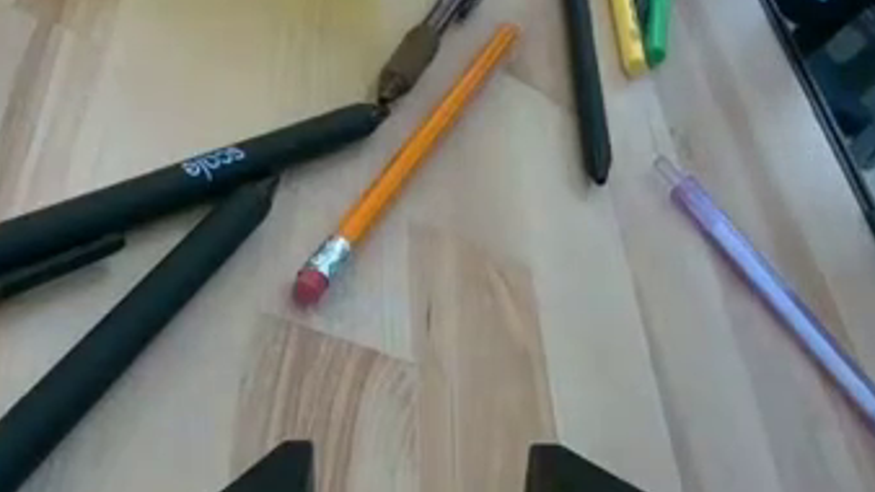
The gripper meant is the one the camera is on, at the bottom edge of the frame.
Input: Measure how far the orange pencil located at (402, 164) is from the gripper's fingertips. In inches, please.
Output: 5.6 inches, roughly.
